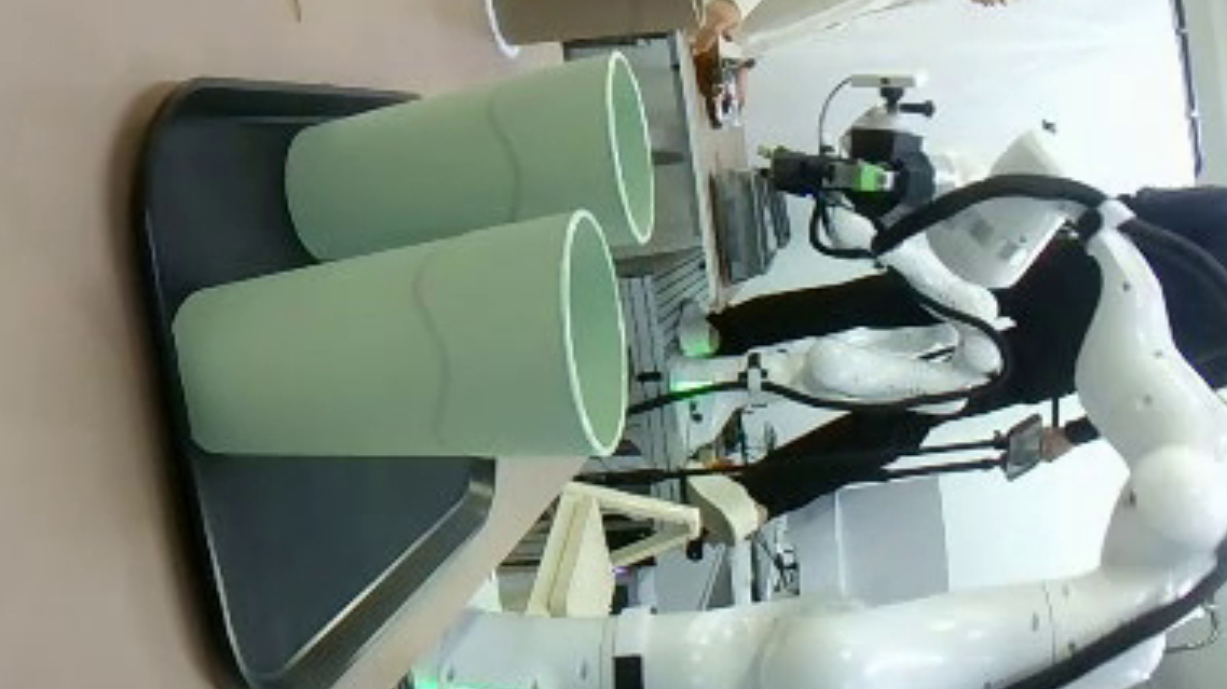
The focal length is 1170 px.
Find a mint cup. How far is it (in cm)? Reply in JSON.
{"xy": [464, 347], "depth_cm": 36.9}
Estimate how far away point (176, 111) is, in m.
0.421
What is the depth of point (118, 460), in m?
0.387
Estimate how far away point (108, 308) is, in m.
0.391
